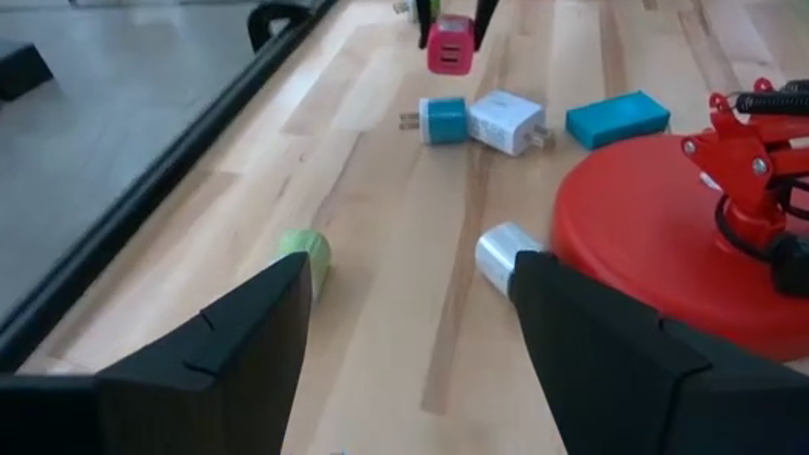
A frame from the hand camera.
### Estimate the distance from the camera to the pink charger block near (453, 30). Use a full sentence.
The distance between the lens and the pink charger block near (453, 30) is 354mm.

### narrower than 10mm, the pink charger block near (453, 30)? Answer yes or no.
no

